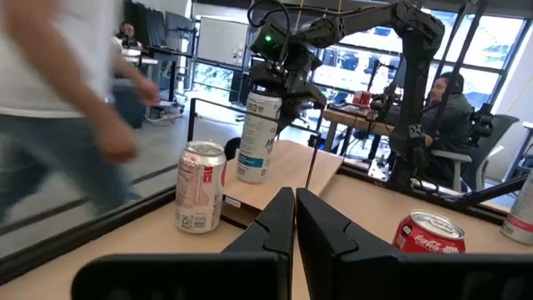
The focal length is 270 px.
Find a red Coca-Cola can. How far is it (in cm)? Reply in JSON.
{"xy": [428, 233], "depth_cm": 27.7}
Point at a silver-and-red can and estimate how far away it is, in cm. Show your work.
Pixel: (202, 157)
Edges: (197, 232), (203, 141)
Size in pixels = sqrt((203 - 197)^2 + (232 - 141)^2) = 91 px
Actual size: about 13.1 cm
Depth = focal length * actual size / size in pixels = 270 * 13.1 / 91 = 38.9 cm
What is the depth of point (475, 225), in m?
0.632
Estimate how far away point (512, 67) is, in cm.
357.2
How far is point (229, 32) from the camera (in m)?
4.314
